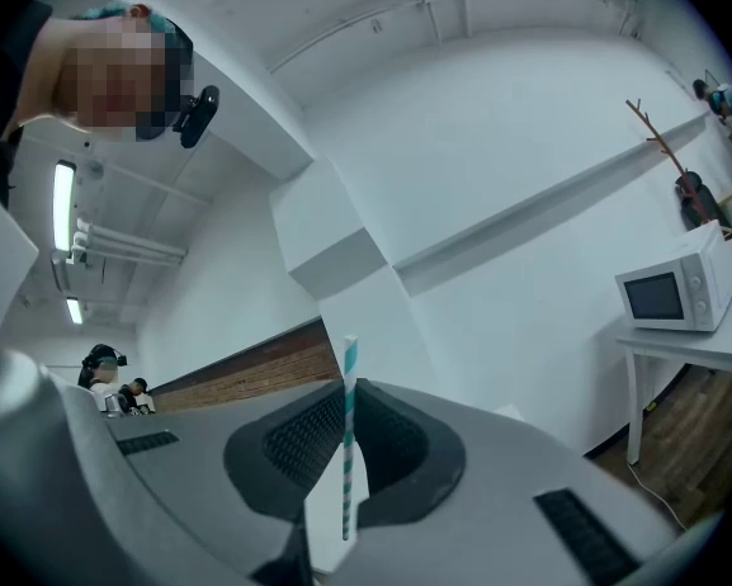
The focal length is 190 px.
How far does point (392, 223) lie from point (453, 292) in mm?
412

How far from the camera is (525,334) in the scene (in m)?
0.715

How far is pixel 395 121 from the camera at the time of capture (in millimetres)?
815

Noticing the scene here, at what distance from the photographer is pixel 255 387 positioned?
48.20 inches

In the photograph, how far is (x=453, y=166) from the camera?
0.720m

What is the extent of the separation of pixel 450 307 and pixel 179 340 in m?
2.496

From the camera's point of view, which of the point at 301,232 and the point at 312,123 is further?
the point at 312,123

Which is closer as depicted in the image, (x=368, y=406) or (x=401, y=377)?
(x=368, y=406)

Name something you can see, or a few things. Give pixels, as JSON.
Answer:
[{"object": "striped straw", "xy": [348, 442]}]

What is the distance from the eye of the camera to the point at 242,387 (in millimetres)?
1273

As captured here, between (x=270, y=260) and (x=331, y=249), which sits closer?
(x=331, y=249)

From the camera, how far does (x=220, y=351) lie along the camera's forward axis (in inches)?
48.60

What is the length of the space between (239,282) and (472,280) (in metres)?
1.423

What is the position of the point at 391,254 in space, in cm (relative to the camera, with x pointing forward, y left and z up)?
(78.9, -10.7, 16.1)

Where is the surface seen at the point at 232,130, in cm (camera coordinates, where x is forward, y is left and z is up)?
(51.9, 53.3, 66.1)

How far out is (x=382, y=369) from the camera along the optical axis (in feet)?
2.371

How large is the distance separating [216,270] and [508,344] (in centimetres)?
198.3

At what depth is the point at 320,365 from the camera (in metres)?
1.064
